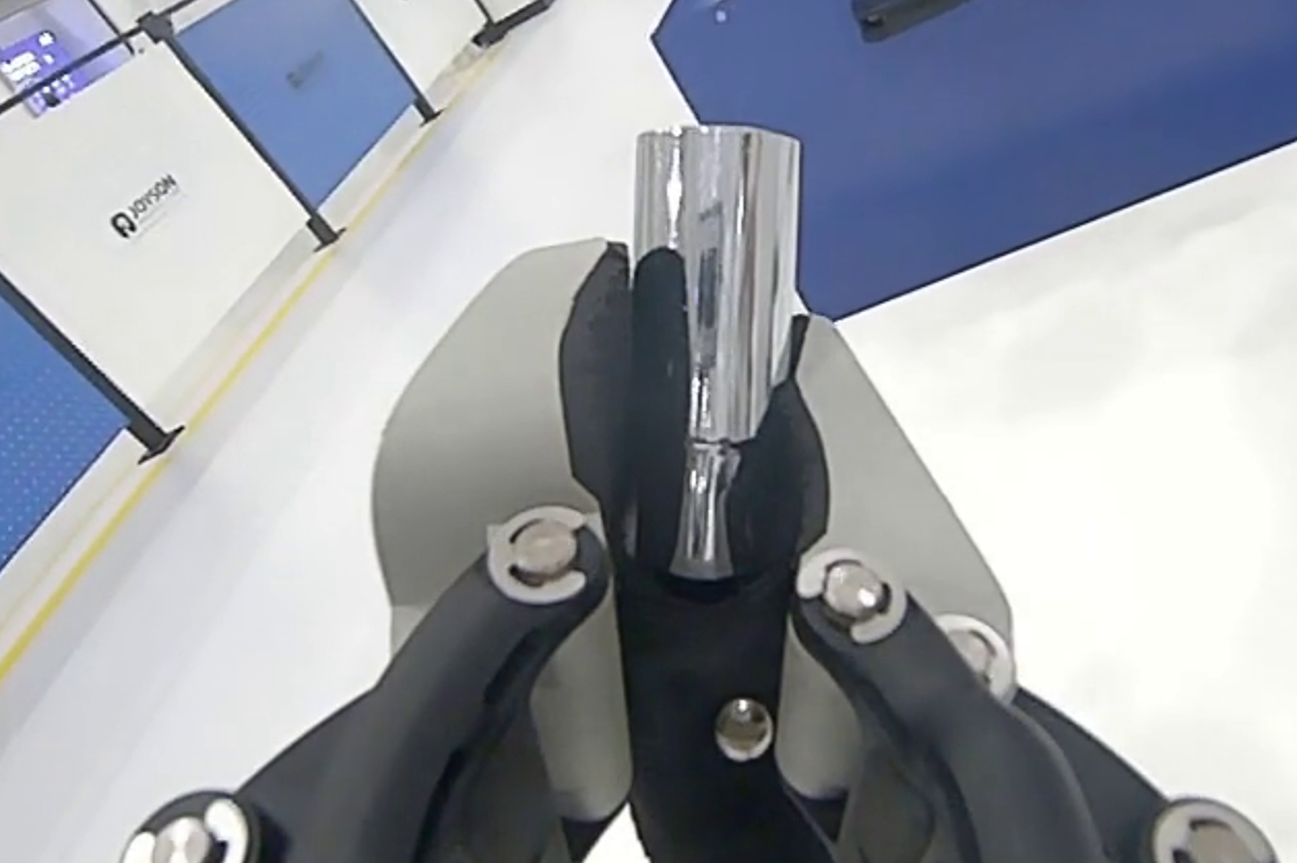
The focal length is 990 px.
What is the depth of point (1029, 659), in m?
0.407
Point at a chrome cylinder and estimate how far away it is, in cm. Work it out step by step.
Location: (715, 308)
Edges: (717, 126), (717, 579)
Size in pixels = 579 − 126 = 453 px
True size ≈ 4.9 cm
Distance from the camera = focal length × true size ÷ size in pixels = 990 × 4.9 ÷ 453 = 10.7 cm
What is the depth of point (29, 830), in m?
1.891
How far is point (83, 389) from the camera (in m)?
3.226
